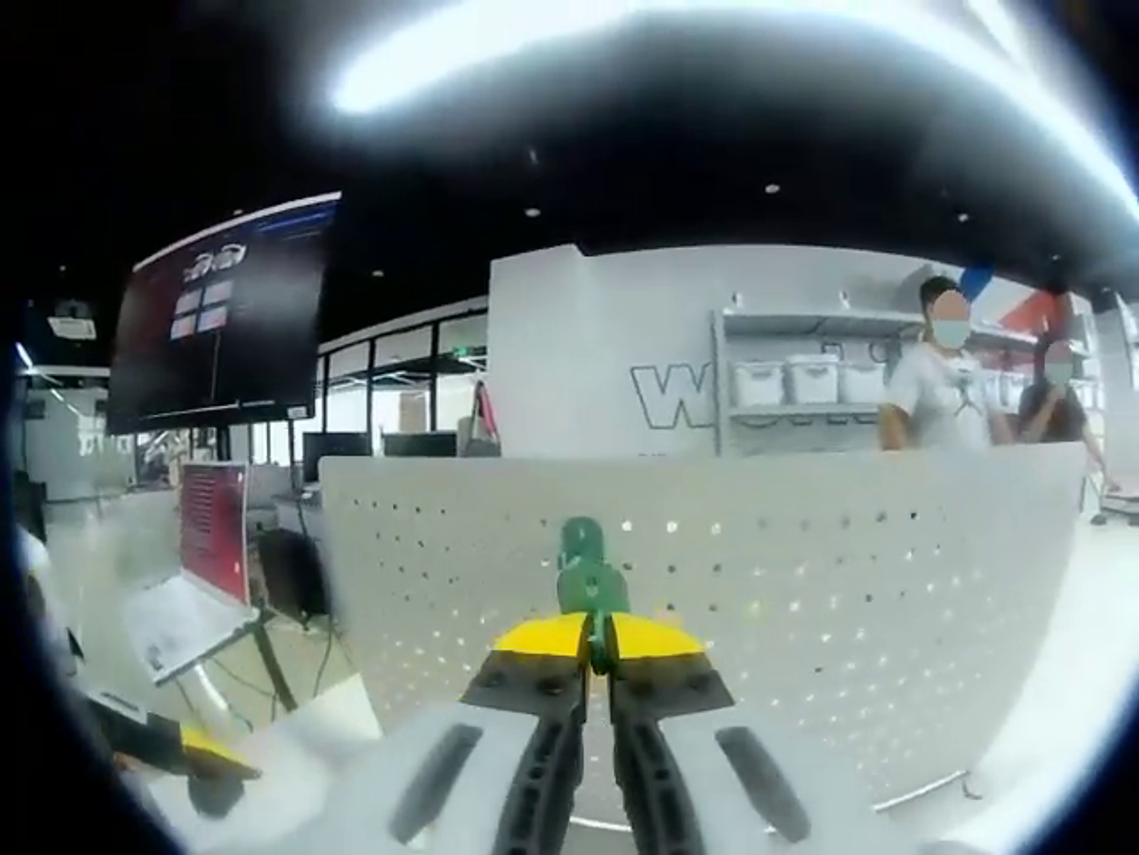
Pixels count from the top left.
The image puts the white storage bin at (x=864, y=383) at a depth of 174.0cm.
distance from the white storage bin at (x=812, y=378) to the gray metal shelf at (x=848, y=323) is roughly 58.4cm
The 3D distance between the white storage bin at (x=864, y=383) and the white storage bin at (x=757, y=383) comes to 67.0cm.
